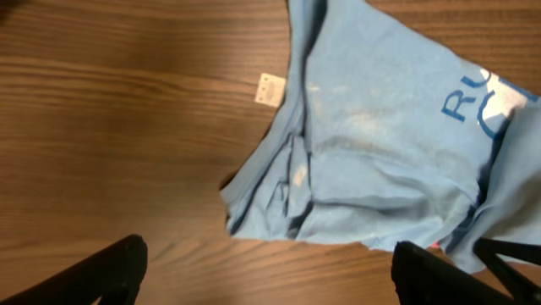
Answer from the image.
Stitching this image onto the right end of a panorama, would the fabric near (365, 172) sit nearer the stitch line than the far edge?
=> no
After spinning the image a full circle, would the fabric near (365, 172) lie right or left of centre?
=> right
